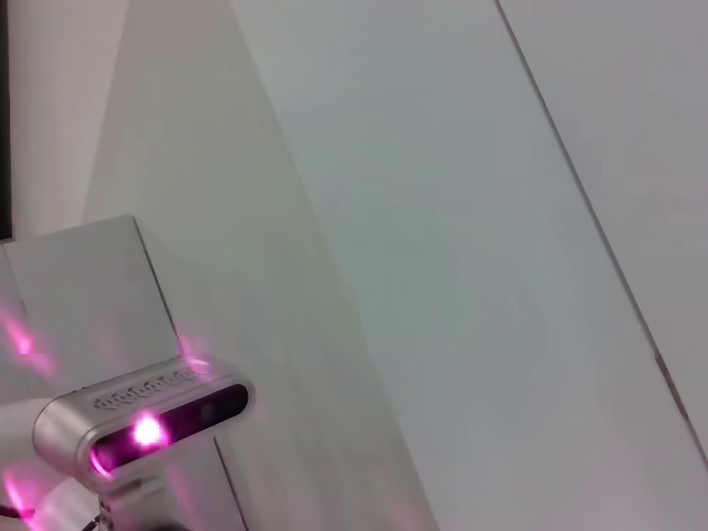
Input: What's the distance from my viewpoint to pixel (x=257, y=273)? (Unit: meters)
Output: Close to 1.176 meters.
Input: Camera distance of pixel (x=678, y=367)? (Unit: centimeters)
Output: It's roughly 49.4 centimeters from the lens.
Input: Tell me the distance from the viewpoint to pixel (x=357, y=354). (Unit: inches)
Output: Close to 38.6 inches.
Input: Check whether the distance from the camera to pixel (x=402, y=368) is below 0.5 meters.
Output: no
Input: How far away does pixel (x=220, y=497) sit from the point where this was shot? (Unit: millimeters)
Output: 1824 millimeters from the camera.
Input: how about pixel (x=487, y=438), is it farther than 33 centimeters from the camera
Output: yes
